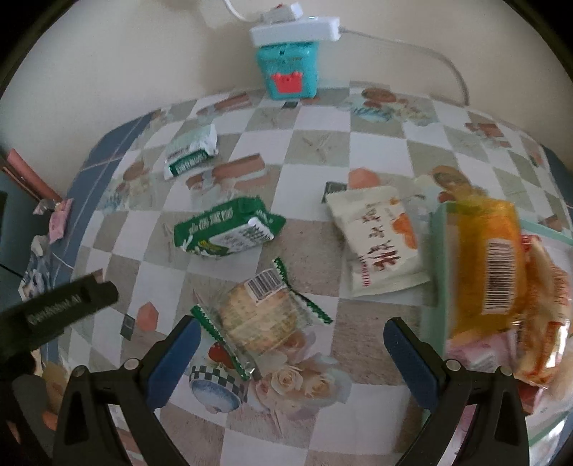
From where this photo was taken, how far away is the spot at (236, 436) in inches? Answer: 4.9 inches
Judging from the image, how far is the spot at (236, 436) from the spot at (293, 328) in inches? Answer: 4.2 inches
Which lies at the greater depth: the spot at (308, 220) or the spot at (205, 225)? Answer: the spot at (308, 220)
